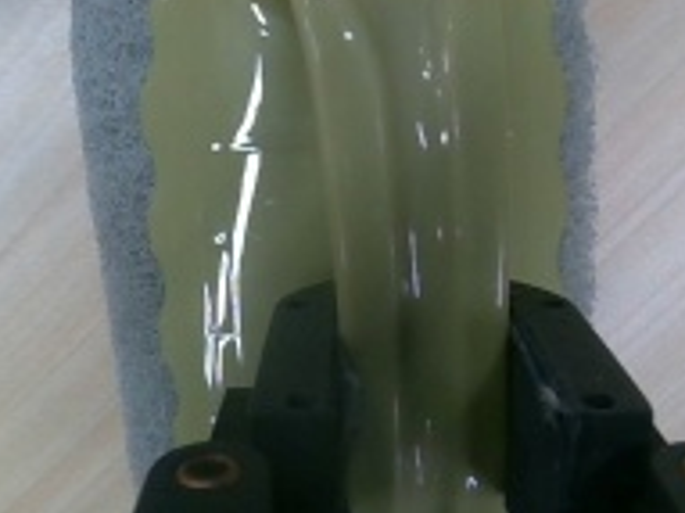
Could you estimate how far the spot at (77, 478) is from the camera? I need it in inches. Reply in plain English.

The z-distance from the camera to the spot at (77, 478) is 8.0 in.

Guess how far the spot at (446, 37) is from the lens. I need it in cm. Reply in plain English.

The z-distance from the camera to the spot at (446, 37) is 9.3 cm.

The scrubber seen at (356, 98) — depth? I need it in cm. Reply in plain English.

The scrubber seen at (356, 98) lies at roughly 8.9 cm from the camera.

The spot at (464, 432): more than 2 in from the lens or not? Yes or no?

Yes.

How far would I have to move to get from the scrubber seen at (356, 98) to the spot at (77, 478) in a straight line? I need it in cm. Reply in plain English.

The segment joining the scrubber seen at (356, 98) and the spot at (77, 478) has a length of 15.4 cm.

